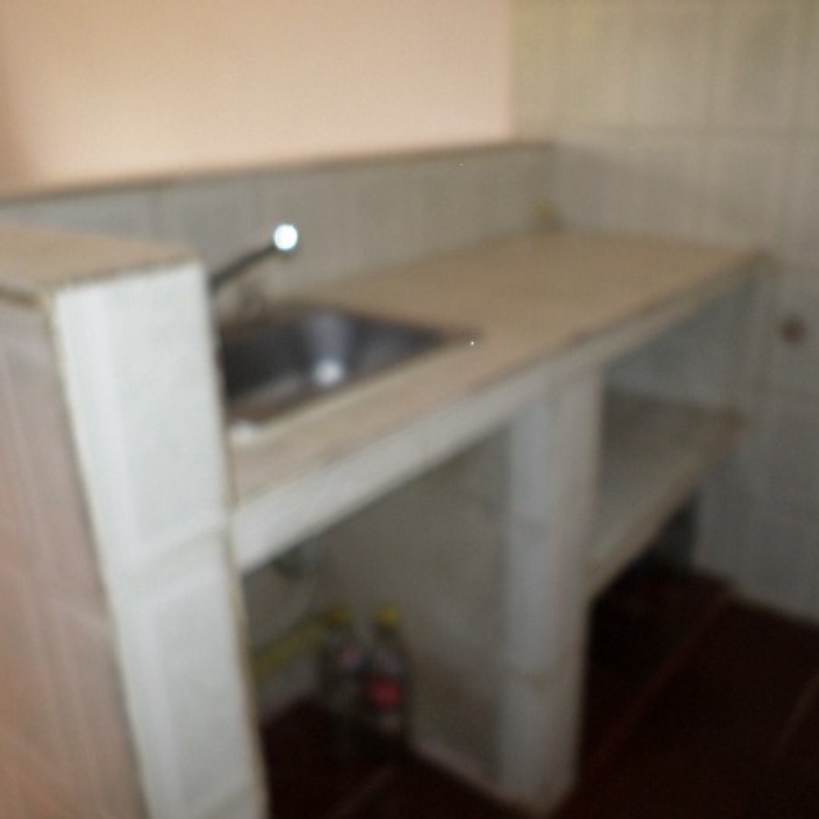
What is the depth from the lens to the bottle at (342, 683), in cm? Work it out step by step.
Edge pixels: (342, 608), (335, 758)
Actual span parallel to the image plane ≈ 31.2 cm
Span in pixels = √((342 − 335)² + (758 − 608)²) = 150 px
Focal length ≈ 830 px
Depth = focal length × actual span ÷ span in pixels = 830 × 31.2 ÷ 150 = 172.6 cm
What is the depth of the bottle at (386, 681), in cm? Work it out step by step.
Edge pixels: (386, 606), (386, 754)
Actual span parallel to the image plane ≈ 30.5 cm
Span in pixels = 754 − 606 = 148 px
Depth = focal length × actual span ÷ span in pixels = 830 × 30.5 ÷ 148 = 171.0 cm
